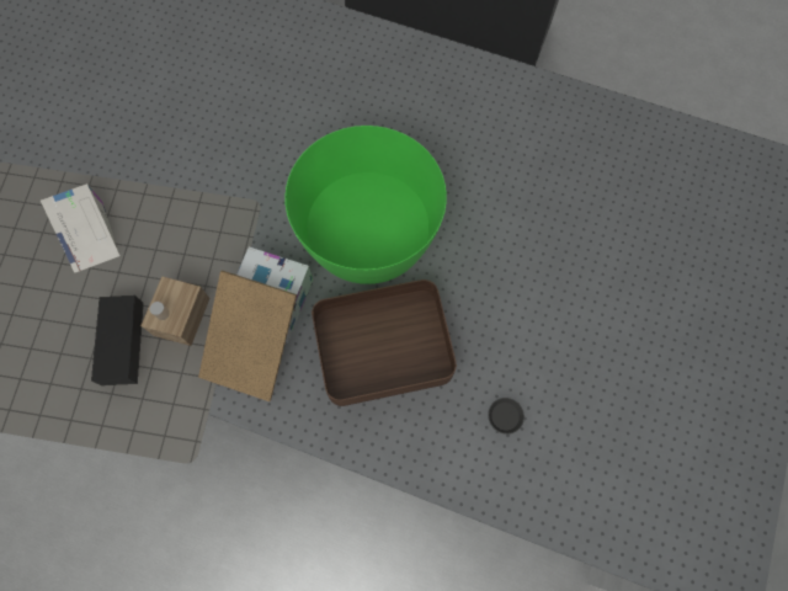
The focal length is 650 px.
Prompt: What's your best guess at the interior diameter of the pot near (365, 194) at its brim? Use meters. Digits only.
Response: 0.236

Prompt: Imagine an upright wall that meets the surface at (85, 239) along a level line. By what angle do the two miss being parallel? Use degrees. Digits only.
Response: 62

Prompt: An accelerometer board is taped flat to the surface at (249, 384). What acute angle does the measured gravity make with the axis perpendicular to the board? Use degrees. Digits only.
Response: 34

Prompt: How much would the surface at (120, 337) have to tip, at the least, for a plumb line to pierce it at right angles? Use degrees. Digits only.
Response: 0

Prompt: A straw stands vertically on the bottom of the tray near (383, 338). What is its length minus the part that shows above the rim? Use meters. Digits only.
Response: 0.045

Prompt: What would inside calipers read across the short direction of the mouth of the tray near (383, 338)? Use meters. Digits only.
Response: 0.152

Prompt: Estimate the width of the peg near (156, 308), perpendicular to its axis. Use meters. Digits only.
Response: 0.020

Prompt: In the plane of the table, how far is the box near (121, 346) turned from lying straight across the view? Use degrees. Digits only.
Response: 87

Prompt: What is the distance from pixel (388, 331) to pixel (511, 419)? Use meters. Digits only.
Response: 0.226

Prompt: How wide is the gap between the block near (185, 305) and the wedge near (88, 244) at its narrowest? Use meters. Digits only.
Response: 0.107

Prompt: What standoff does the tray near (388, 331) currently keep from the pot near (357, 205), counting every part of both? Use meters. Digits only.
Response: 0.014

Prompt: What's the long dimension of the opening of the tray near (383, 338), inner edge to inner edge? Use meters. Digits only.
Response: 0.189

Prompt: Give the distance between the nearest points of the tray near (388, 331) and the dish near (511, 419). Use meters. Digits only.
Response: 0.069

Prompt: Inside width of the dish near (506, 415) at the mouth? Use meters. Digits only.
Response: 0.050

